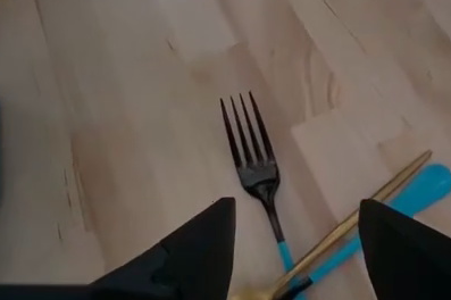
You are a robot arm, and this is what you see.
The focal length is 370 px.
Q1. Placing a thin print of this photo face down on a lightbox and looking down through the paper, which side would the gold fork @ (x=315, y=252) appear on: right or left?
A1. left

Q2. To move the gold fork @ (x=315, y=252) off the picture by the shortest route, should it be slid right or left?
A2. right

